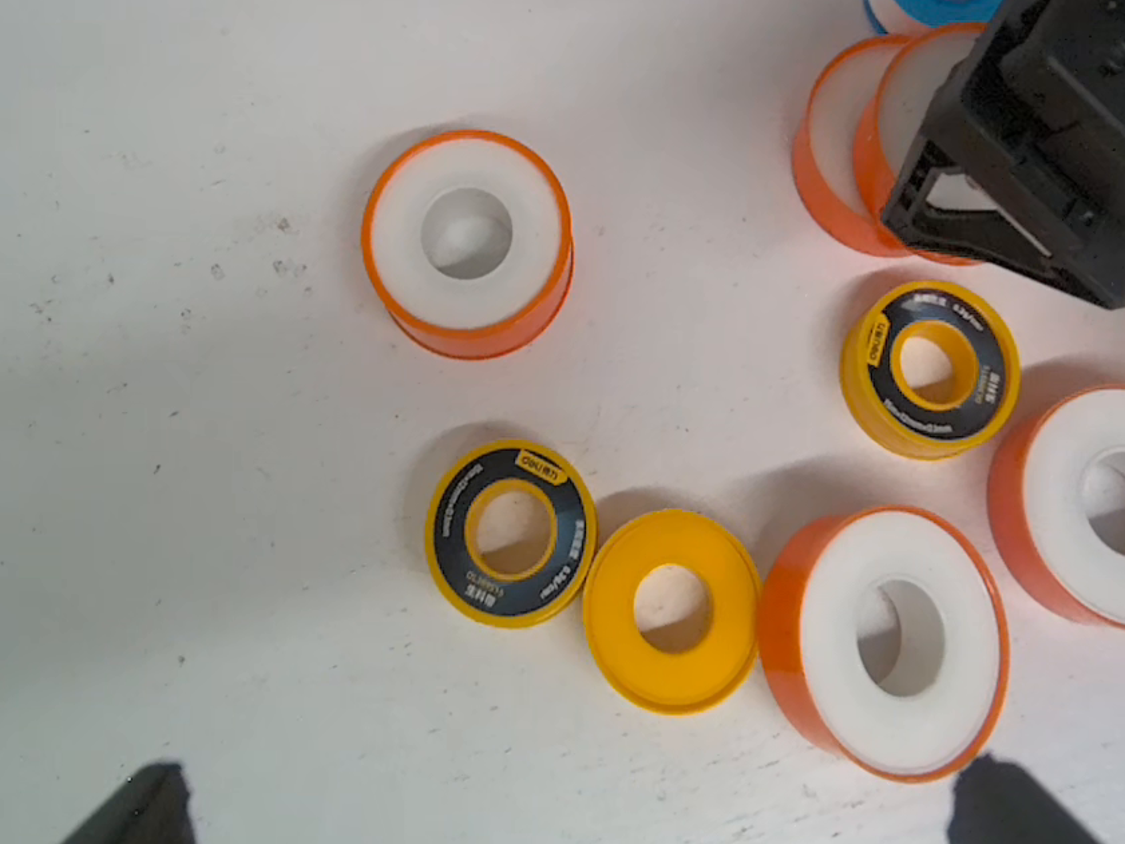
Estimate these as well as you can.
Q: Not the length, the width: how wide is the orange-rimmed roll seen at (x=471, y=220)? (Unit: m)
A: around 0.069 metres
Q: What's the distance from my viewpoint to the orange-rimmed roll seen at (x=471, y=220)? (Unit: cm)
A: around 32.4 centimetres
